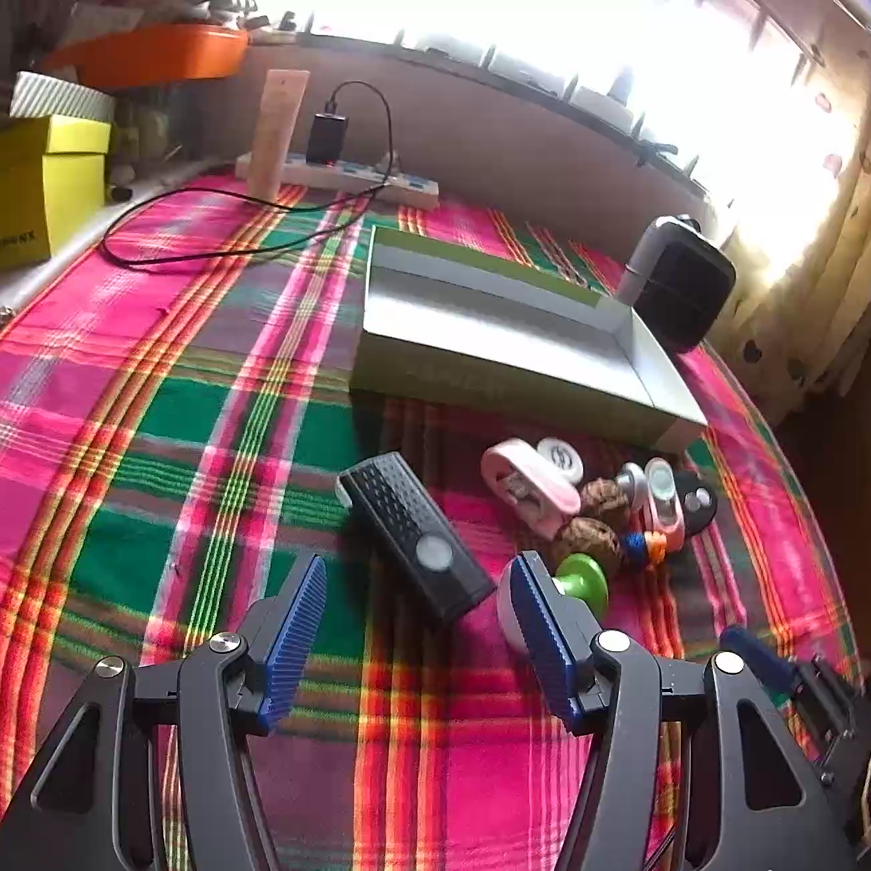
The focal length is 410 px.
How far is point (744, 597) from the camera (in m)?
0.195
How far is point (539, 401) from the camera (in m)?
0.214
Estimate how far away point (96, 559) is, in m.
0.115
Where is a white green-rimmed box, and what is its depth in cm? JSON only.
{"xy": [459, 325], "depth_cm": 27.0}
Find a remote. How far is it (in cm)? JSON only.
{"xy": [382, 488], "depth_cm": 14.7}
